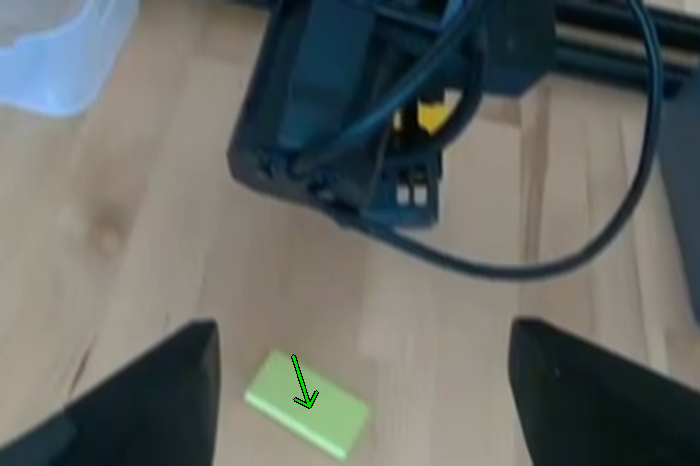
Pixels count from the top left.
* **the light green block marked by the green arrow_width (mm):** 31
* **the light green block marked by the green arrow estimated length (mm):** 62
